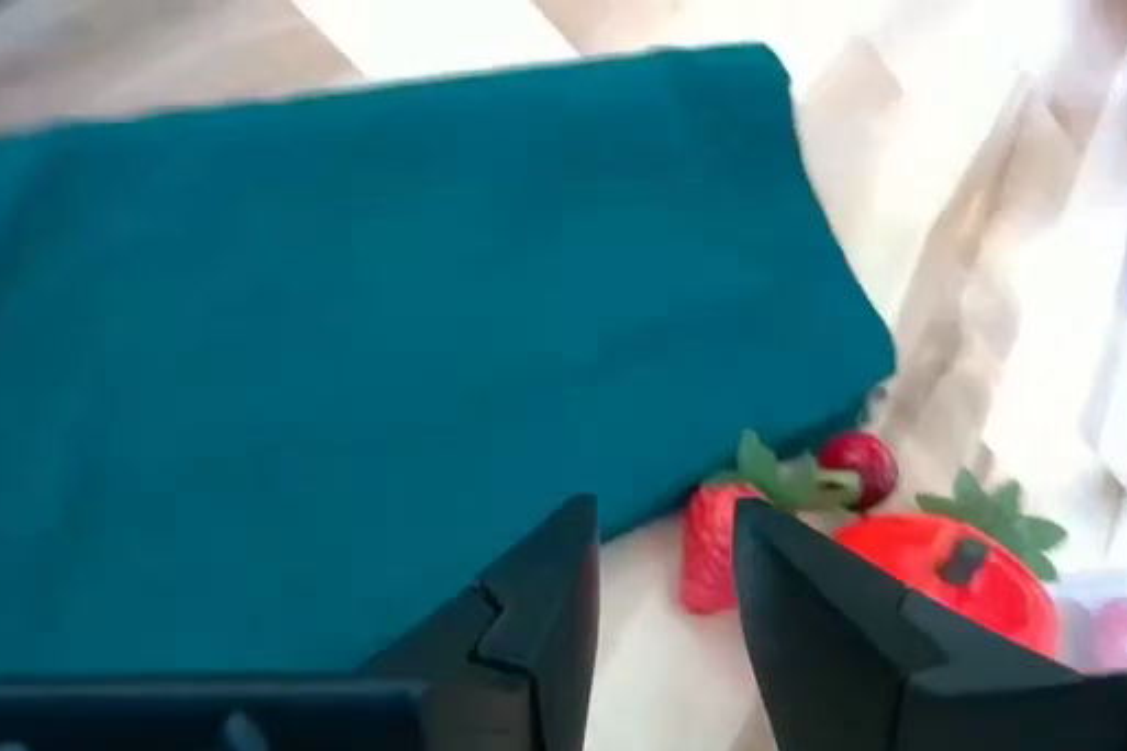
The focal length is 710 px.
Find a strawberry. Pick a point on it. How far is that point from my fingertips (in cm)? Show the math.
Where the fingertips would meet: pixel (669, 526), depth ~ 11.0 cm
Strawberry: pixel (857, 453), depth ~ 20.1 cm
Forward = object depth - fingertip depth = 20.1 - 11.0 = 9.1 cm
Right of the fingertips ~ 6.2 cm
Down from the fingertips ~ -0.5 cm
Distance = sqrt(forward**2 + right**2 + down**2) = sqrt(9.1**2 + 6.2**2 + (-0.5)**2) = 11.0 cm
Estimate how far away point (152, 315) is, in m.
0.131
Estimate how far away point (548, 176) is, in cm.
17.8
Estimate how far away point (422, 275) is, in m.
0.158
